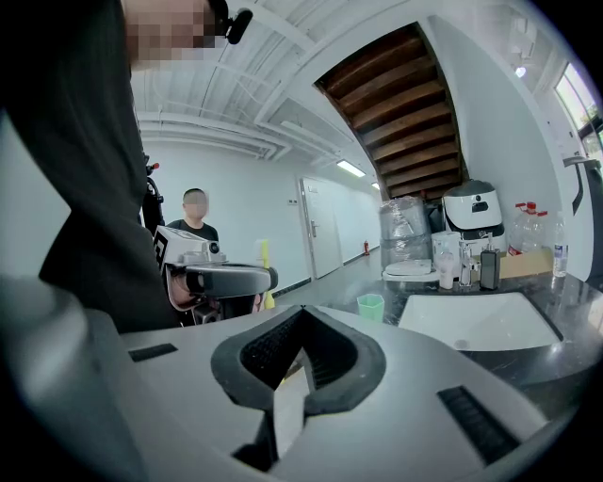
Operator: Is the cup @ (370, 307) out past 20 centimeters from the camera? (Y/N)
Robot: Y
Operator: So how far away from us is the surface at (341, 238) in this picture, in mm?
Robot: around 3317 millimeters
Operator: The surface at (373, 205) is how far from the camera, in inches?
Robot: around 193.6 inches
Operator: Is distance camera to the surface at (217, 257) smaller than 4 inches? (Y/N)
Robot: N
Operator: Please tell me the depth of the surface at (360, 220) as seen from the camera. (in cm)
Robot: around 404.1 centimeters
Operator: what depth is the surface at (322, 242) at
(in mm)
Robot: around 2832 millimeters
